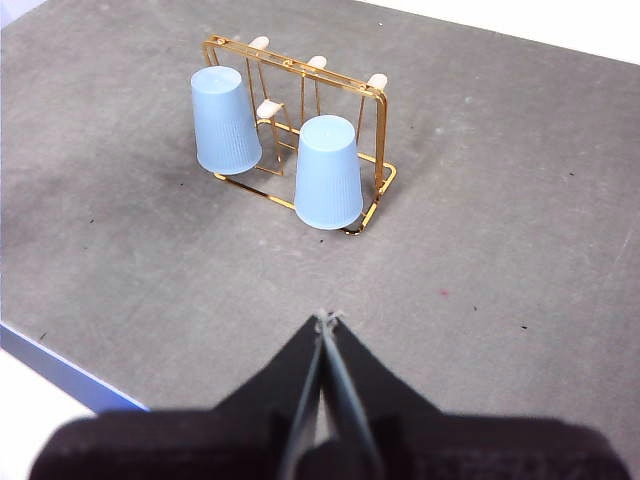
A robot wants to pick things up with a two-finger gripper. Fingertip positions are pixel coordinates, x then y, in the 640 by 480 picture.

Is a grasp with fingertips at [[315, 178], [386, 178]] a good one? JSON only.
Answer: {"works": false, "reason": "slips"}

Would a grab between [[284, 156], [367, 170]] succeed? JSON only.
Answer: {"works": true}

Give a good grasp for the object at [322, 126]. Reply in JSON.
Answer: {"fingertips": [[288, 163], [367, 159]]}

